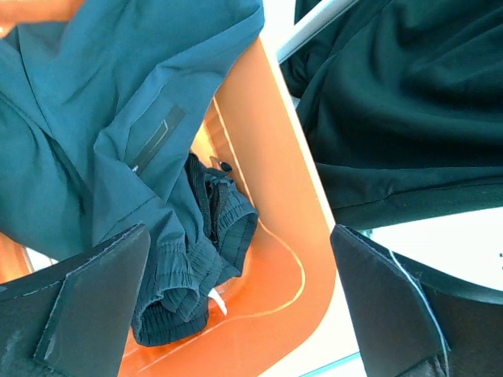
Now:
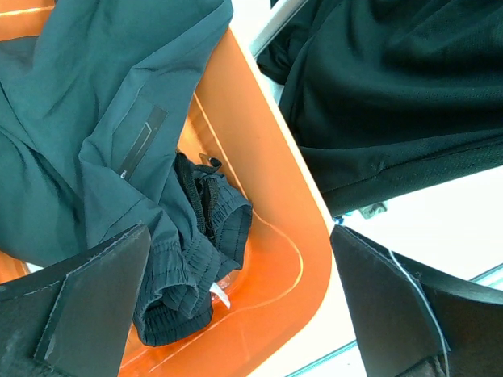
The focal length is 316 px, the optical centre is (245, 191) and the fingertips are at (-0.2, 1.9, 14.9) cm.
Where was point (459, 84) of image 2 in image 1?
[479, 118]
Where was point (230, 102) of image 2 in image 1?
[249, 110]
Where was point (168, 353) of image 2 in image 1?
[160, 354]
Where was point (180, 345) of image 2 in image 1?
[172, 347]
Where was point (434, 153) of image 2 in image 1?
[446, 184]
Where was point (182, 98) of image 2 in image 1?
[201, 100]
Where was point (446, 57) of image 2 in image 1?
[469, 90]
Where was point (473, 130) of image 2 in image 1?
[489, 166]
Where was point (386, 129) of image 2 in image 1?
[397, 154]
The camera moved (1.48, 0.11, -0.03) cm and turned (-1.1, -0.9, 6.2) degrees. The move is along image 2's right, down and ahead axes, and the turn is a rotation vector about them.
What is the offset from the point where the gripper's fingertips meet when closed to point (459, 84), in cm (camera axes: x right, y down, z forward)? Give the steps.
Same point in image 1: (479, 118)
Lens distortion: small
Corrected for the turn = (479, 118) rotated by (1.1, 0.9, -6.2) degrees = (478, 85)
Shift in x = 478 − 459 = 19 px
Pixels from centre = 478 − 245 = 233 px
Depth = (focal length × move right − pixels from centre × move ahead) / shift = (316 × 1.48 − 233 × (-0.03)) / 19 = (467.68 − (-6.99)) / 19 = 474.67 / 19 = 25.0 cm
Right of the camera ≈ 17.2 cm
Down from the camera ≈ -8.6 cm
Offset = (right, down, depth) − fingertips = (17.2, -8.6, 25.0) − (-0.2, 1.9, 14.9) = (17.4, -10.5, 10.1) cm
Between the fingers? no
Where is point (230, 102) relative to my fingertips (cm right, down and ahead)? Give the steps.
Same point in image 1: (249, 110)
Lens distortion: small
Corrected for the turn = (249, 110) rotated by (1.1, 0.9, -6.2) degrees = (245, 103)
Shift in x = 245 − 230 = 15 px
Pixels from centre = 245 − 245 = 0 px
Depth = (focal length × move right − pixels from centre × move ahead) / shift = (316 × 1.48 − 0 × (-0.03)) / 15 = (467.68 − 0) / 15 = 467.68 / 15 = 31.2 cm
Right of the camera = (x − centre x) × depth / focal length = (230 − 245) × 31.2 / 316 = -1.5 cm
Down from the camera = (y − centre y) × depth / focal length = (102 − 191) × 31.2 / 316 = -8.8 cm
Offset = (right, down, depth) − fingertips = (-1.5, -8.8, 31.2) − (-0.2, 1.9, 14.9) = (-1.3, -10.7, 16.3) cm
Between the fingers? no
